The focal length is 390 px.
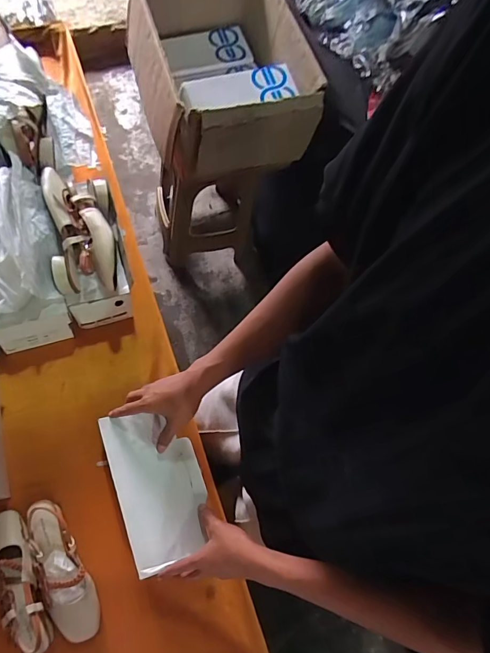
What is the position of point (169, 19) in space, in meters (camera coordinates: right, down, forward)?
(-0.260, -0.866, 1.395)

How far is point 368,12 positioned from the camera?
131.0cm

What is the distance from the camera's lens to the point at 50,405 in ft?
2.258

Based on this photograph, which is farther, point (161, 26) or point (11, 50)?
point (161, 26)

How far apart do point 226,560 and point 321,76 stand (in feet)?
4.000

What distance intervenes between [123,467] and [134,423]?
0.076 m

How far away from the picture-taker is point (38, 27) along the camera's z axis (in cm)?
113.2

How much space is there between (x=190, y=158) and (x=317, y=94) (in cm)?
33.5

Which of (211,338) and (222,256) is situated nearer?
(211,338)

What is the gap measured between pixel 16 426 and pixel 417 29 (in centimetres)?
128.1

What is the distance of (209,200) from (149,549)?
1.636 m

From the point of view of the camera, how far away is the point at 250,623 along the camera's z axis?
1.866ft

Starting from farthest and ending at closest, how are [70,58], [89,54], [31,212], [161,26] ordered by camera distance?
[89,54], [161,26], [70,58], [31,212]

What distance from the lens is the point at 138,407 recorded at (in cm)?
57.5

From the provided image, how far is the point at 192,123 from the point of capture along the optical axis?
1.112m

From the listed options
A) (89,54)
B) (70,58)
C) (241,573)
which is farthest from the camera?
(89,54)

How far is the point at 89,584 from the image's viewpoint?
0.523 m

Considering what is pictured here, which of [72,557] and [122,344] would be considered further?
[122,344]

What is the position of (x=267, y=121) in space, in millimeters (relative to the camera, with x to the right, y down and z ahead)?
(29, -482, 1172)

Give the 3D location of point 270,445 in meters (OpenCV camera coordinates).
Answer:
(0.029, 0.162, 0.499)

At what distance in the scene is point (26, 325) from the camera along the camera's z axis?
669 millimetres

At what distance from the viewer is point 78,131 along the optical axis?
905mm

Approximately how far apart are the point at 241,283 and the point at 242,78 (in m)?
0.692
